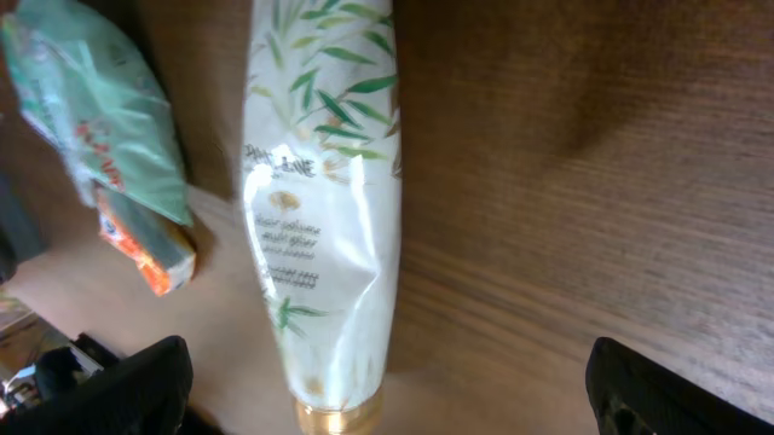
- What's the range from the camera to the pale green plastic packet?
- ~18.6 centimeters
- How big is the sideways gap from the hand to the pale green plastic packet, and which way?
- 14.0 centimeters left
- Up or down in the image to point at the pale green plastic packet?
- Up
